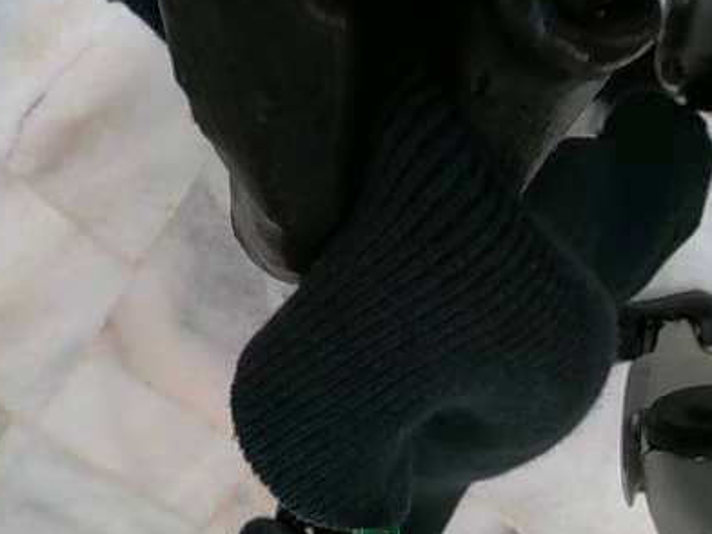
The knit collar @ (425, 353) lies at roughly 6.3 centimetres from the camera.
Relative to the camera, the spot at pixel (551, 342) sits at a depth of 6.4 centimetres.
The distance from the camera to the spot at pixel (453, 191) is 6.0 centimetres.
For the spot at pixel (15, 195) versus the spot at pixel (524, 287), the deeper object is the spot at pixel (15, 195).
